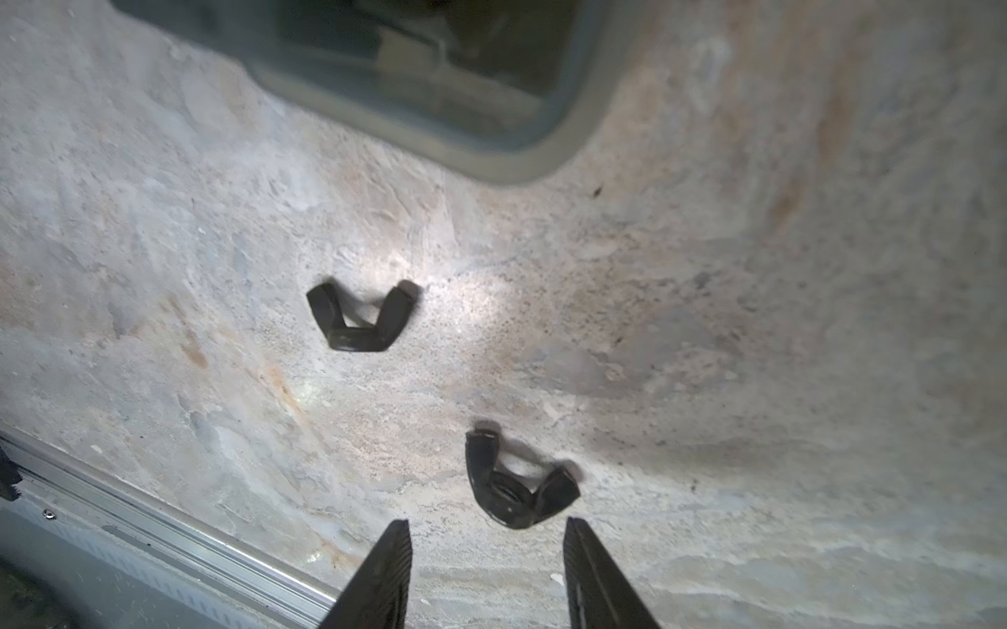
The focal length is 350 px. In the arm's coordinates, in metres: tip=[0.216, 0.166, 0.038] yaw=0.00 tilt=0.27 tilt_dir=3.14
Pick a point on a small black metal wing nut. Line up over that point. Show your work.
Small black metal wing nut: at (519, 507)
Where the gripper would land: (517, 444)
Error right in the image ~ 0.004 m
Error up in the image ~ -0.019 m
Image right, in the arm's axes = (cos(yaw), sin(yaw)) = (cos(0.00), sin(0.00)) = (1.000, 0.000)
Image up, in the arm's axes = (-sin(yaw), cos(yaw)) = (0.000, 1.000)
Move = error right * image right + error up * image up = 0.004 * (1.000, 0.000) + (-0.019) * (0.000, 1.000) = (0.004, -0.019) m
Target = tip + move = (0.216, 0.166) + (0.004, -0.019) = (0.220, 0.147) m
Distance to move = sqrt(0.004**2 + (-0.019)**2) = 0.019 m
Lined up before the move (within 0.02 m)? 0.019 < 0.02, so yes
